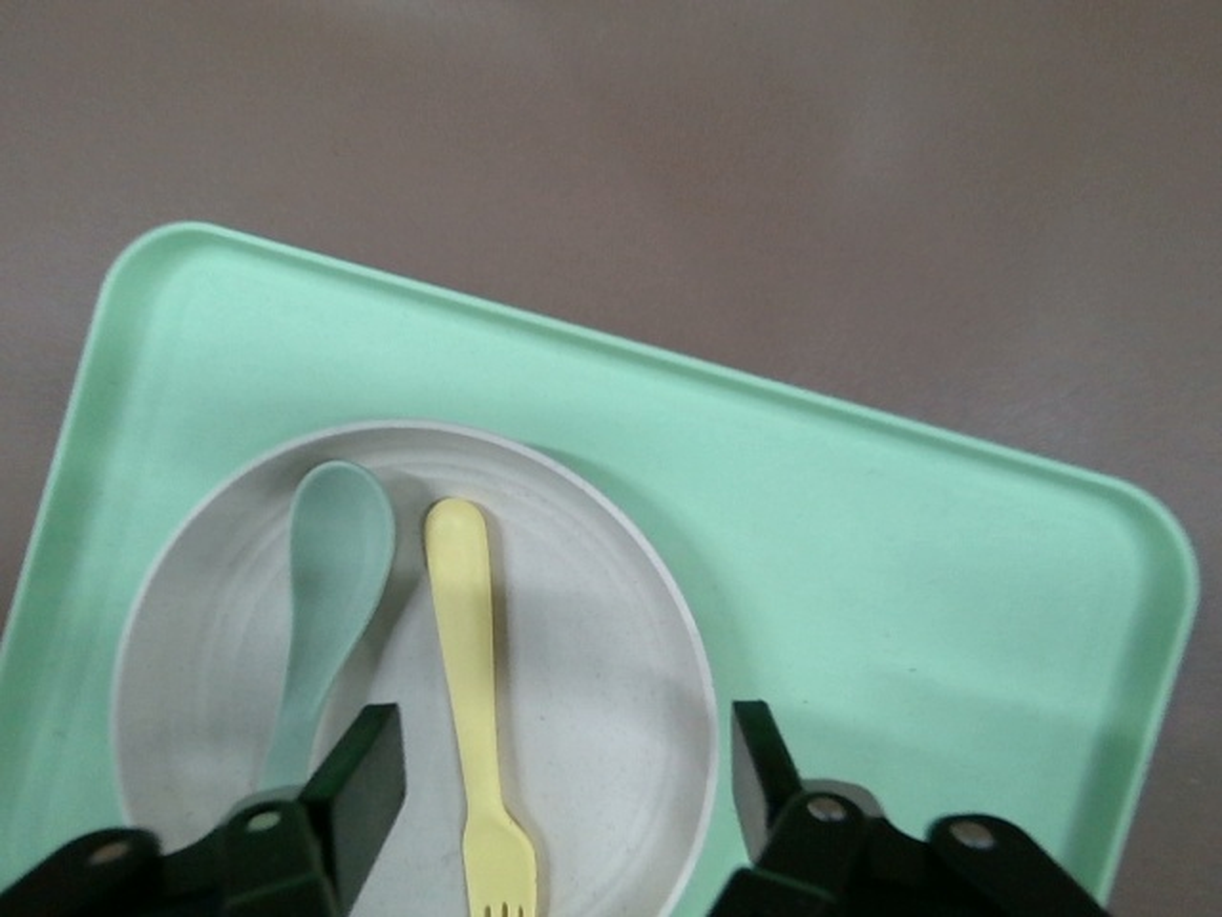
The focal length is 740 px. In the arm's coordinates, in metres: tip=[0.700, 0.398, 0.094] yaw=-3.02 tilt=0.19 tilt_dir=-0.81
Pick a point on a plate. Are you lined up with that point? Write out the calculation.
Plate: pixel (604, 686)
Going straight down, the gripper lands at: (611, 647)
Error right in the image ≈ -0.003 m
Error up in the image ≈ -0.014 m
Image right, in the arm's axes = (cos(yaw), sin(yaw)) = (cos(-3.02), sin(-3.02)) = (-0.993, -0.121)
Image up, in the arm's axes = (-sin(yaw), cos(yaw)) = (0.121, -0.993)
Move = error right × image right + error up × image up = -0.003 × (-0.993, -0.121) + (-0.014) × (0.121, -0.993) = (0.001, 0.014) m
Target = tip + move = (0.700, 0.398) + (0.001, 0.014) = (0.701, 0.412) m
Distance to move = √(0.001² + 0.014²) = 0.014 m
Lined up (within 0.02 m)? 0.014 < 0.02, so yes
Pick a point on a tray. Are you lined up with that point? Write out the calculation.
Tray: pixel (957, 612)
Going straight down, the gripper lands at: (611, 647)
Error right in the image ≈ 0.114 m
Error up in the image ≈ 0.011 m
Image right, in the arm's axes = (cos(yaw), sin(yaw)) = (cos(-3.02), sin(-3.02)) = (-0.993, -0.121)
Image up, in the arm's axes = (-sin(yaw), cos(yaw)) = (0.121, -0.993)
Move = error right × image right + error up × image up = 0.114 × (-0.993, -0.121) + 0.011 × (0.121, -0.993) = (-0.112, -0.025) m
Target = tip + move = (0.700, 0.398) + (-0.112, -0.025) = (0.588, 0.373) m
Distance to move = √((-0.112)² + (-0.025)²) = 0.115 m
Lined up (within 0.02 m)? 0.115 ≥ 0.02, so no
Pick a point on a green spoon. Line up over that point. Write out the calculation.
Green spoon: pixel (340, 526)
Going straight down, the gripper lands at: (611, 647)
Error right in the image ≈ -0.083 m
Error up in the image ≈ 0.043 m
Image right, in the arm's axes = (cos(yaw), sin(yaw)) = (cos(-3.02), sin(-3.02)) = (-0.993, -0.121)
Image up, in the arm's axes = (-sin(yaw), cos(yaw)) = (0.121, -0.993)
Move = error right × image right + error up × image up = -0.083 × (-0.993, -0.121) + 0.043 × (0.121, -0.993) = (0.088, -0.033) m
Target = tip + move = (0.700, 0.398) + (0.088, -0.033) = (0.788, 0.365) m
Distance to move = √(0.088² + (-0.033)²) = 0.094 m
Already lined up (within 0.02 m)? 0.094 ≥ 0.02, so no
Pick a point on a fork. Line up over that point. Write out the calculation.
Fork: pixel (499, 851)
Going straight down, the gripper lands at: (611, 647)
Error right in the image ≈ -0.038 m
Error up in the image ≈ -0.067 m
Image right, in the arm's axes = (cos(yaw), sin(yaw)) = (cos(-3.02), sin(-3.02)) = (-0.993, -0.121)
Image up, in the arm's axes = (-sin(yaw), cos(yaw)) = (0.121, -0.993)
Move = error right × image right + error up × image up = -0.038 × (-0.993, -0.121) + (-0.067) × (0.121, -0.993) = (0.030, 0.071) m
Target = tip + move = (0.700, 0.398) + (0.030, 0.071) = (0.730, 0.469) m
Distance to move = √(0.030² + 0.071²) = 0.077 m
Already lined up (within 0.02 m)? 0.077 ≥ 0.02, so no
